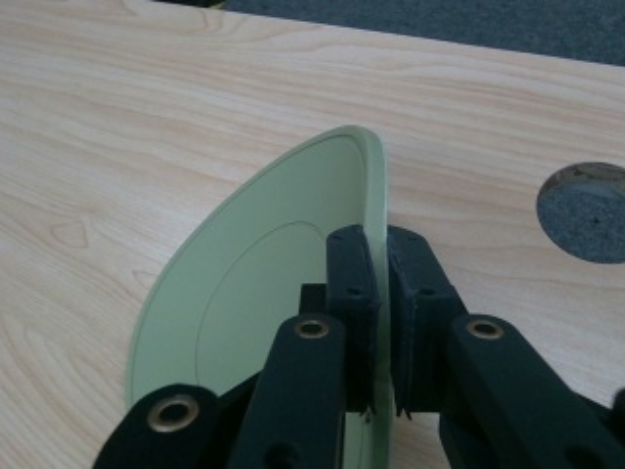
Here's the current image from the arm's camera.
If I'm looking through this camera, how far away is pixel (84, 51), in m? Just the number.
0.323
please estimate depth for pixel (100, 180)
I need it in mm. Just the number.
258
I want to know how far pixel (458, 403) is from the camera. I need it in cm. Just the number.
7.0
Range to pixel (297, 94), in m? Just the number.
0.249
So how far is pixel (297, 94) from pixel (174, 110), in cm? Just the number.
8.0
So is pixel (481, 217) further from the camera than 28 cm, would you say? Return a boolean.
False
